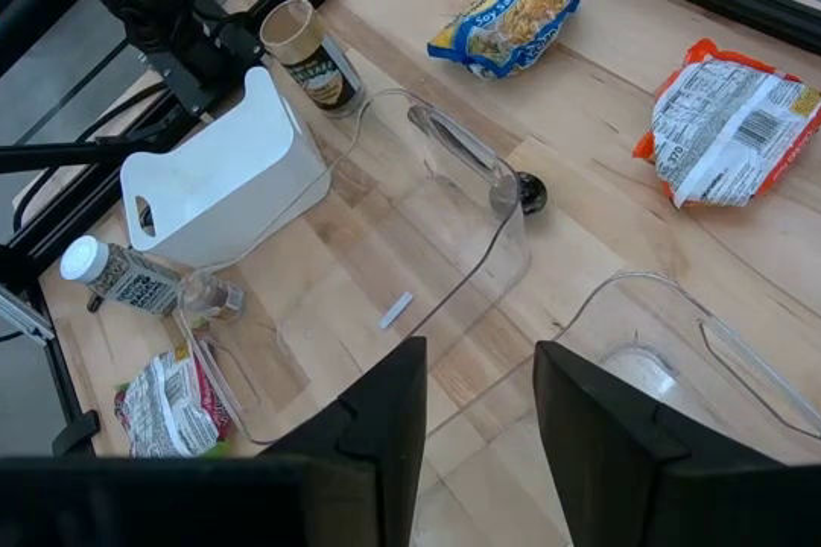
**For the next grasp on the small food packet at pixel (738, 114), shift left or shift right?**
The small food packet at pixel (738, 114)? right.

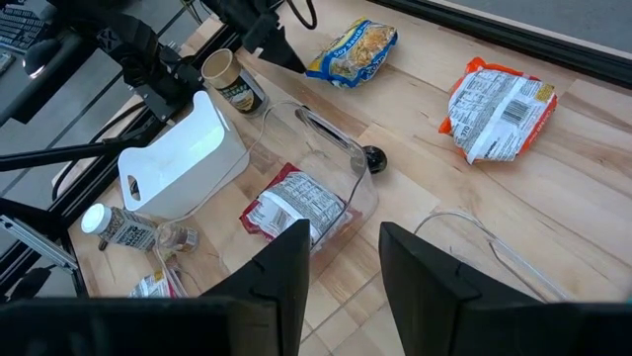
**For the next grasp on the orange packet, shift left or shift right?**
The orange packet? right.

